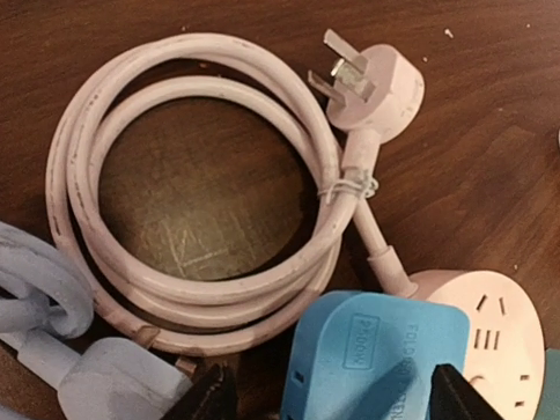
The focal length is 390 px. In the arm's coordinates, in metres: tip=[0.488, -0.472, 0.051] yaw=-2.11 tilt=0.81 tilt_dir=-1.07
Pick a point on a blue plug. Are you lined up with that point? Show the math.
Blue plug: pixel (370, 368)
Spot straight below the gripper: (333, 384)
Offset right in the image ≈ 0.008 m
Offset up in the image ≈ 0.005 m
Image right, in the arm's axes = (cos(yaw), sin(yaw)) = (cos(-2.11), sin(-2.11)) = (-0.513, -0.858)
Image up, in the arm's axes = (-sin(yaw), cos(yaw)) = (0.858, -0.513)
Move = offset right * image right + offset up * image up = 0.008 * (-0.513, -0.858) + 0.005 * (0.858, -0.513) = (0.000, -0.009) m
Goal = tip + move = (0.488, -0.472) + (0.000, -0.009) = (0.488, -0.481) m
Distance to move = sqrt(0.000^2 + (-0.009)^2) = 0.009 m
Lined up (within 0.02 m)? 0.009 < 0.02, so yes
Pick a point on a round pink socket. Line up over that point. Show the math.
Round pink socket: pixel (493, 333)
Spot straight below the gripper: (333, 384)
Offset right in the image ≈ 0.078 m
Offset up in the image ≈ 0.004 m
Image right, in the arm's axes = (cos(yaw), sin(yaw)) = (cos(-2.11), sin(-2.11)) = (-0.513, -0.858)
Image up, in the arm's axes = (-sin(yaw), cos(yaw)) = (0.858, -0.513)
Move = offset right * image right + offset up * image up = 0.078 * (-0.513, -0.858) + 0.004 * (0.858, -0.513) = (-0.037, -0.069) m
Goal = tip + move = (0.488, -0.472) + (-0.037, -0.069) = (0.451, -0.541) m
Distance to move = sqrt((-0.037)^2 + (-0.069)^2) = 0.078 m
Lined up already (within 0.02 m)? 0.078 >= 0.02, so no
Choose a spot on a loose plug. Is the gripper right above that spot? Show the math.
Loose plug: pixel (377, 91)
Spot straight below the gripper: (333, 384)
Offset right in the image ≈ 0.019 m
Offset up in the image ≈ 0.089 m
Image right, in the arm's axes = (cos(yaw), sin(yaw)) = (cos(-2.11), sin(-2.11)) = (-0.513, -0.858)
Image up, in the arm's axes = (-sin(yaw), cos(yaw)) = (0.858, -0.513)
Move = offset right * image right + offset up * image up = 0.019 * (-0.513, -0.858) + 0.089 * (0.858, -0.513) = (0.067, -0.062) m
Goal = tip + move = (0.488, -0.472) + (0.067, -0.062) = (0.555, -0.534) m
Distance to move = sqrt(0.067^2 + (-0.062)^2) = 0.091 m
Lined up (within 0.02 m)? 0.091 >= 0.02, so no
